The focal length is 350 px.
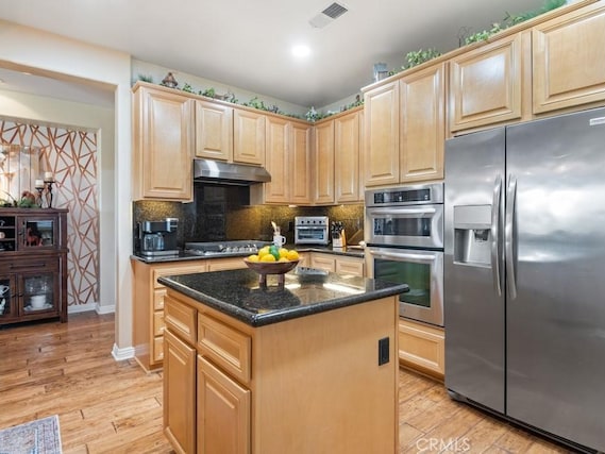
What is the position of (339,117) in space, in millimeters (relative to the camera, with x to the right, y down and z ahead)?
(434, -1275, 4066)

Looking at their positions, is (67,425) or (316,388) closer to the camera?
(316,388)

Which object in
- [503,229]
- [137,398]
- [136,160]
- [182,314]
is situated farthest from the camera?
[136,160]

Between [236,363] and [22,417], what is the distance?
205 centimetres

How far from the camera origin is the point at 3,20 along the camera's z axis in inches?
109

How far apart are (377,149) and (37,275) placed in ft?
14.6

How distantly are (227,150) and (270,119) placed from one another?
70 cm

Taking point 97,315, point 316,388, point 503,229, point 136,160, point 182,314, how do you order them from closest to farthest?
1. point 316,388
2. point 182,314
3. point 503,229
4. point 136,160
5. point 97,315

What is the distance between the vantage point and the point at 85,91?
161 inches

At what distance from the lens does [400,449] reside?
197 cm

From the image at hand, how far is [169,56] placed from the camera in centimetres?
340

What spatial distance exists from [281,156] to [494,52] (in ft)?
7.92

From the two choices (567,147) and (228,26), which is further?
(228,26)

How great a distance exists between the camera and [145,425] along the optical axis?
7.28 ft

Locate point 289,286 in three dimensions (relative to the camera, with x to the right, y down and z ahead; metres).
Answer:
(-0.06, 0.28, 1.65)

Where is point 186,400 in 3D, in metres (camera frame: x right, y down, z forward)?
(-0.54, 0.81, 1.64)

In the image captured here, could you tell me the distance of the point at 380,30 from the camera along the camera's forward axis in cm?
288

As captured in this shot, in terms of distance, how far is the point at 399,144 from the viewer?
298 centimetres

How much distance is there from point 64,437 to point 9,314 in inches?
119

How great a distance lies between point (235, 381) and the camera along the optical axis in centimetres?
131

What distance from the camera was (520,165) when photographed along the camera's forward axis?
2.09 metres

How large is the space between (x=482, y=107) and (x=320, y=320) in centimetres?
194

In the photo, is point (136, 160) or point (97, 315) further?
point (97, 315)
